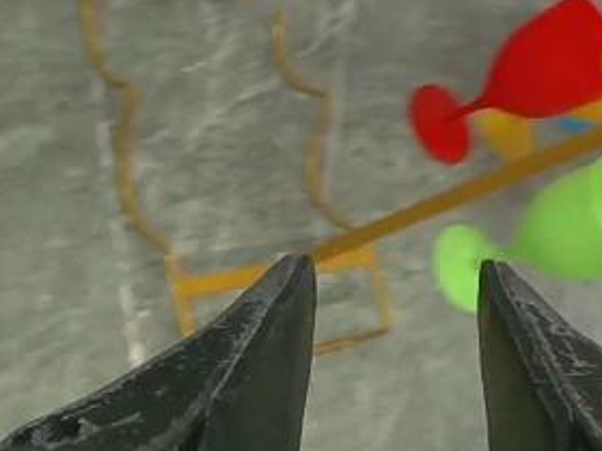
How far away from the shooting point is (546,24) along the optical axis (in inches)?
23.47

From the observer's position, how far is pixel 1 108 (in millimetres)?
511

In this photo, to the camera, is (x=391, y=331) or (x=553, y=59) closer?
(x=553, y=59)

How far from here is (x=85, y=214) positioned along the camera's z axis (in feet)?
1.71

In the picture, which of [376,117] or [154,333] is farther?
[376,117]

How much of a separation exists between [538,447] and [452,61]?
0.70 m

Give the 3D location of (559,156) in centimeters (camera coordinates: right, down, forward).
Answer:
(11.5, -3.0, 36.3)

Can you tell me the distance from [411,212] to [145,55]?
0.24 metres

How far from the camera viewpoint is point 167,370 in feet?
0.31

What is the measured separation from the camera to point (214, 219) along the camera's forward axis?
0.57 m

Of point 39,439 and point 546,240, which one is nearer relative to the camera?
point 39,439

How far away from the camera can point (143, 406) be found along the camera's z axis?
8.2 centimetres

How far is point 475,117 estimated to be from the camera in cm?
75.8

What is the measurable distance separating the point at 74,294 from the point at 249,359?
16.80 inches

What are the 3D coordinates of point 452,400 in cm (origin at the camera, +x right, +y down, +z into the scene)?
(11.7, 13.4, 64.6)

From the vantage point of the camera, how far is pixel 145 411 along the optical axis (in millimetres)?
81

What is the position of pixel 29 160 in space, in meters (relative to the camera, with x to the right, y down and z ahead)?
(-0.157, -0.038, 0.512)

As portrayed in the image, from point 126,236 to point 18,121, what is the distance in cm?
9.2

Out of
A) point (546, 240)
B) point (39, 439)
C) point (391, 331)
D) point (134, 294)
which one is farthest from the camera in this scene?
point (391, 331)

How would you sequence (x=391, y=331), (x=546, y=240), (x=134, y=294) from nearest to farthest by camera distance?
(x=134, y=294)
(x=546, y=240)
(x=391, y=331)

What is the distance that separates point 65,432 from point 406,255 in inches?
23.47

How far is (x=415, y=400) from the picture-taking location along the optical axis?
0.63 meters

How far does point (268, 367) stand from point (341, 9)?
628 mm
